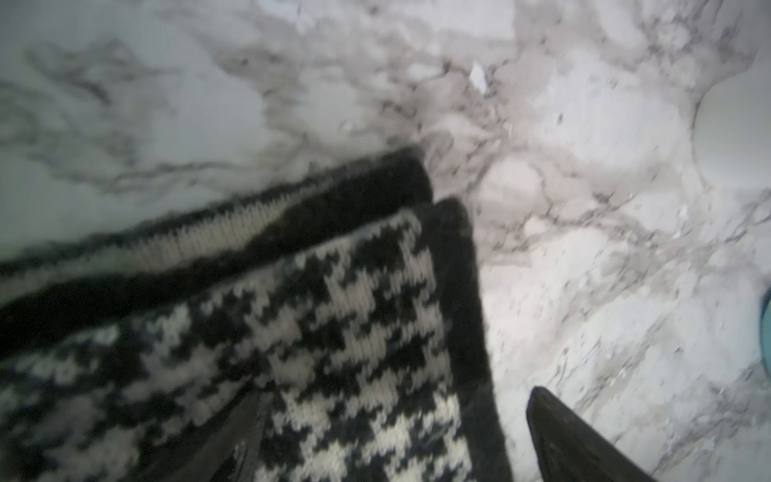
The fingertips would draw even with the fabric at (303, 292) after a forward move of 18 mm.
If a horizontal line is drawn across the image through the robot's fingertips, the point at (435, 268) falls above it.
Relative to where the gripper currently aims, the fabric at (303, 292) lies 31 mm to the left and 30 mm up.
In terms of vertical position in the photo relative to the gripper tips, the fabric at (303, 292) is further up.
